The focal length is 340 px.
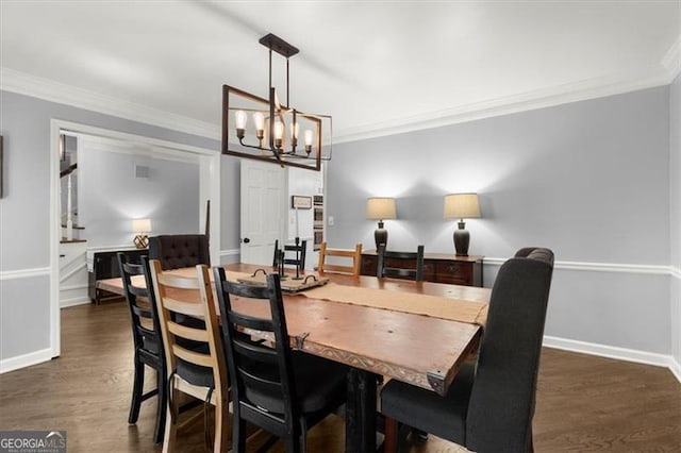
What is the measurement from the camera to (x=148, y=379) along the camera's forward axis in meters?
2.63

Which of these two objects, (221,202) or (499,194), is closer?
(499,194)

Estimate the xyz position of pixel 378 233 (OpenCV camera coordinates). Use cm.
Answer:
(45, 8, 404)

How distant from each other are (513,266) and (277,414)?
1079mm

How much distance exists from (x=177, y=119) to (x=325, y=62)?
7.44 ft

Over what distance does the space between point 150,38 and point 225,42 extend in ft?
1.60

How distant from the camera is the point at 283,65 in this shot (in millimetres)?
2666

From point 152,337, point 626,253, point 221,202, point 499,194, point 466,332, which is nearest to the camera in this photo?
point 466,332

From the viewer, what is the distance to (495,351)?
3.72 feet

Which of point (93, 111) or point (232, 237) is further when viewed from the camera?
point (232, 237)

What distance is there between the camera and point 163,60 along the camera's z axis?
2570mm

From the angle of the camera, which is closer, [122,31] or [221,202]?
[122,31]

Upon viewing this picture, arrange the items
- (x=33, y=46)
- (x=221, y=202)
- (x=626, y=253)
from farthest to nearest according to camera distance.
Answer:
(x=221, y=202)
(x=626, y=253)
(x=33, y=46)

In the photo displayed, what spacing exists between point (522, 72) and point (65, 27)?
335 cm

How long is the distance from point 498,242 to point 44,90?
4.53 m

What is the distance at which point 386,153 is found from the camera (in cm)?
425

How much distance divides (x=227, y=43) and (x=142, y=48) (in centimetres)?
63

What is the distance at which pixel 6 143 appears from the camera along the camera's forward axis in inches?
110

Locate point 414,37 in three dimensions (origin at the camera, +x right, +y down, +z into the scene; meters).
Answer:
(0.50, -1.27, 2.26)

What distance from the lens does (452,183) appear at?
3.78 meters

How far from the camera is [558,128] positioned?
10.5 feet

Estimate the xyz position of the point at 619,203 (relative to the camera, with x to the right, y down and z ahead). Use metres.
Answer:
(2.46, -0.20, 2.96)

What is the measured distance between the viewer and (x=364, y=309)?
5.32 ft
